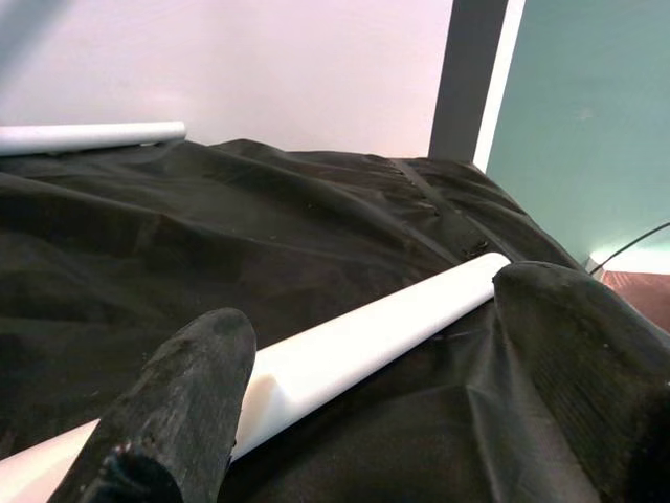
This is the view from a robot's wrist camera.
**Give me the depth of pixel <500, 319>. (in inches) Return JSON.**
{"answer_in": 4.1}

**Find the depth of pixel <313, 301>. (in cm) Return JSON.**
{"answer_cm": 18.2}

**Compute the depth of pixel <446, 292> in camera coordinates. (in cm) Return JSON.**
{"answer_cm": 17.6}

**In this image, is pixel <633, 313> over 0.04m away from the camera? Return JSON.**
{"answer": true}

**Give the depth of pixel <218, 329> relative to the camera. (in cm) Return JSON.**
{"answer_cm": 8.5}

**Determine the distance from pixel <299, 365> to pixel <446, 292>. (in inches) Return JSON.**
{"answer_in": 2.8}

